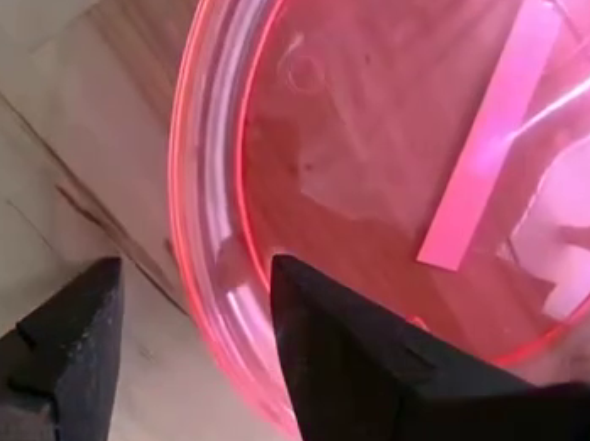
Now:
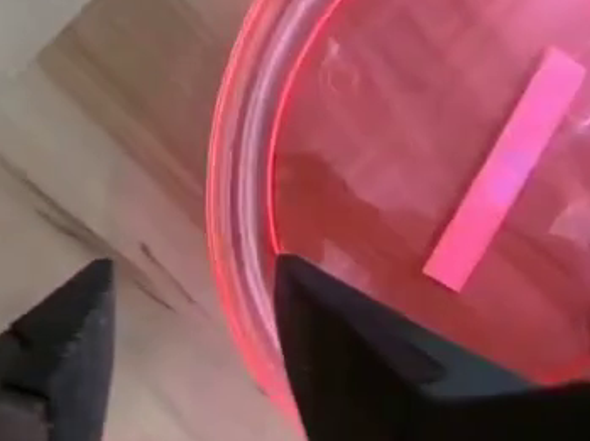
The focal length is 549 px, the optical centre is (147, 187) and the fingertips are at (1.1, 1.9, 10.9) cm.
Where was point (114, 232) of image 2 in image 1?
[139, 224]
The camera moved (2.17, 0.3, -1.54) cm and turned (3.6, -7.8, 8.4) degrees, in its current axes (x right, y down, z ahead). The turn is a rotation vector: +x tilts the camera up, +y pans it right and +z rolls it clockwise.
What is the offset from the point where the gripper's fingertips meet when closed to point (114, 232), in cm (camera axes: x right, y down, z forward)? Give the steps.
Match in image 1: (139, 224)
Lens distortion: small
Without the rotation = (139, 224) rotated by (-3.6, 7.8, -8.4) degrees = (222, 254)
Shift in x = 222 - 114 = 108 px
Pixels from centre = 222 - 147 = 75 px
Depth = (focal length * move right - pixels from centre * move ahead) / shift = (549 * 2.17 - 75 * (-1.54)) / 108 = (1191.33 - (-115.5)) / 108 = 1306.83 / 108 = 12.1 cm
Right of the camera = (x - centre x) * depth / focal length = (114 - 147) * 12.1 / 549 = -0.7 cm
Down from the camera = (y - centre y) * depth / focal length = (232 - 187) * 12.1 / 549 = 1.0 cm
Offset = (right, down, depth) - fingertips = (-0.7, 1.0, 12.1) - (1.1, 1.9, 10.9) = (-1.8, -0.9, 1.2) cm
Between the fingers? maybe
